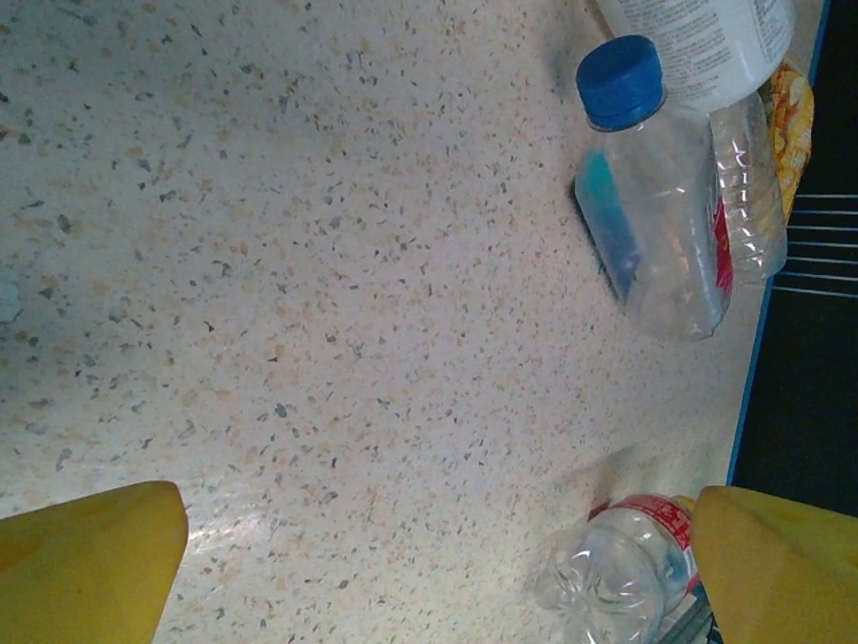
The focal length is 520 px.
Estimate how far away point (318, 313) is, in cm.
15.8
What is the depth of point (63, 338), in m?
0.112
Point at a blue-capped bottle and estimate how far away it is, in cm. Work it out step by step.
Pixel: (648, 193)
Opposite edges: (578, 201), (717, 178)
Size in pixels = sqrt((717 - 578)^2 + (201 - 178)^2) = 141 px
Actual size ≈ 5.9 cm
Depth = focal length * actual size / size in pixels = 520 * 5.9 / 141 = 21.8 cm
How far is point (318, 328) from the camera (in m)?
0.159
